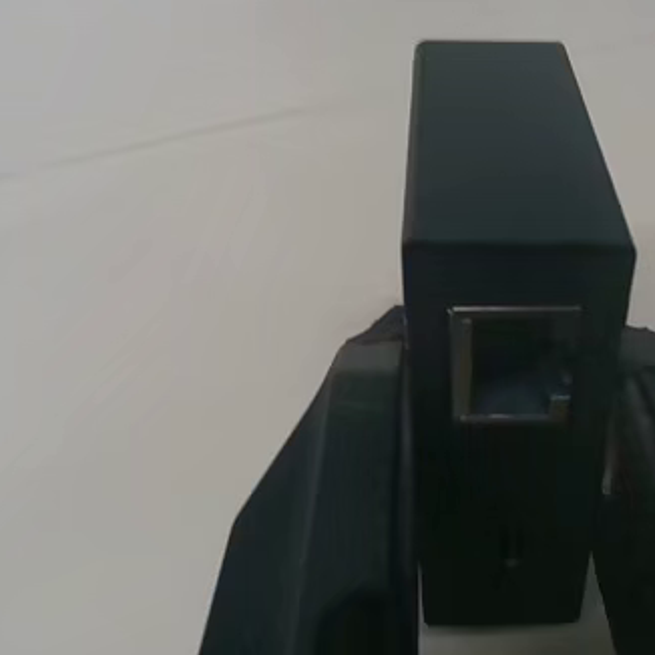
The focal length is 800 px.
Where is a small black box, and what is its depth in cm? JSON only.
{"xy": [513, 290], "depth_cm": 7.0}
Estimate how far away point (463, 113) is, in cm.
8.9
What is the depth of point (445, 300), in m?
0.071
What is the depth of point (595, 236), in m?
0.069
